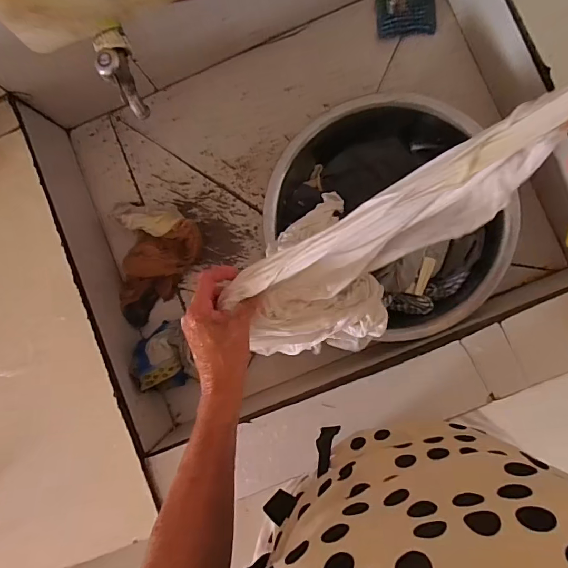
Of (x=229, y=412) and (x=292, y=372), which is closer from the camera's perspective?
(x=229, y=412)

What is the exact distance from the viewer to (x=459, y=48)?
68.4cm

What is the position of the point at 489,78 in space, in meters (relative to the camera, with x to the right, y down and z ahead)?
(0.324, -0.324, 0.655)

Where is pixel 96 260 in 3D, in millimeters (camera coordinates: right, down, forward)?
(-297, -38, 660)

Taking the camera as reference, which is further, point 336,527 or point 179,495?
point 179,495

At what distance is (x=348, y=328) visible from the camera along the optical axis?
0.555 m

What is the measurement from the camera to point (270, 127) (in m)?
0.711

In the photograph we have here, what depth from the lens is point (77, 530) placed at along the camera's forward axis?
895 mm

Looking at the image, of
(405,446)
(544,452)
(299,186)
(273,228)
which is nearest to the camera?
(405,446)

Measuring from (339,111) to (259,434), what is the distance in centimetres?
46.3

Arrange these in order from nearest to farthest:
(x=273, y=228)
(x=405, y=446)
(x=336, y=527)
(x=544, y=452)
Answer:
(x=336, y=527) < (x=405, y=446) < (x=273, y=228) < (x=544, y=452)

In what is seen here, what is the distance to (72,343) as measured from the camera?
34.63 inches

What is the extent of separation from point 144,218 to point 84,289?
146 millimetres

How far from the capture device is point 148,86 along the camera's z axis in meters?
0.710

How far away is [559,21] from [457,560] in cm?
62.9

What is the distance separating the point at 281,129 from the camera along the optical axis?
70.7 cm

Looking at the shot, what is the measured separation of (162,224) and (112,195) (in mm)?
120

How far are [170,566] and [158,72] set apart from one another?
28.16 inches

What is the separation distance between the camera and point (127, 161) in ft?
2.380

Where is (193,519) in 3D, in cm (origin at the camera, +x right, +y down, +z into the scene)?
(-7.7, 20.1, 35.5)

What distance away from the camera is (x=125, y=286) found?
0.712 m

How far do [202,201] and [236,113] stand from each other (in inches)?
6.40

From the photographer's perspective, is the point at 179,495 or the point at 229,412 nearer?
the point at 179,495
